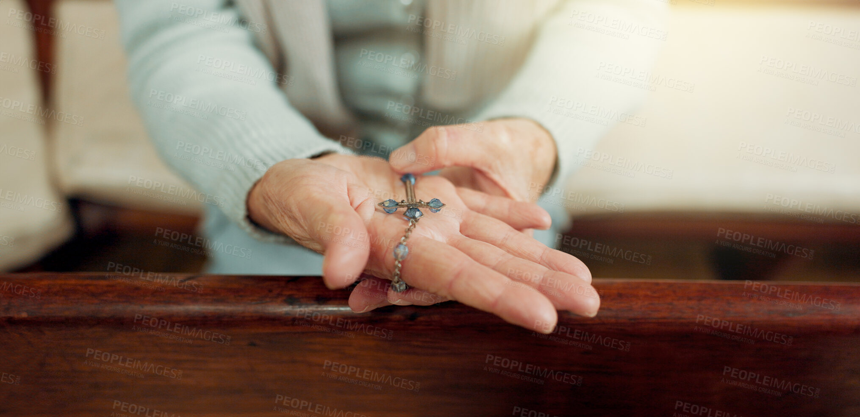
The camera sees the rosary cross pendant near (413, 220) at a depth of 19.2 centimeters.
